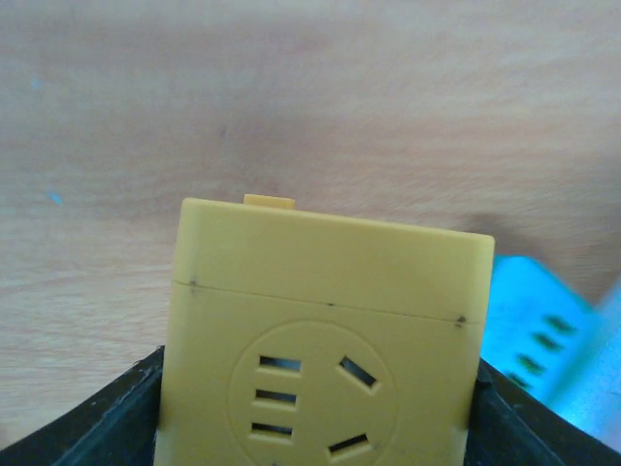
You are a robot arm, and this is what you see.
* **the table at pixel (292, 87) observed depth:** 20 centimetres
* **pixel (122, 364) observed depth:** 19 centimetres
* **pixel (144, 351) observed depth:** 19 centimetres
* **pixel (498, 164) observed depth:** 20 centimetres
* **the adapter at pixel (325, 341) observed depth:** 7 centimetres
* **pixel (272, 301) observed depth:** 7 centimetres
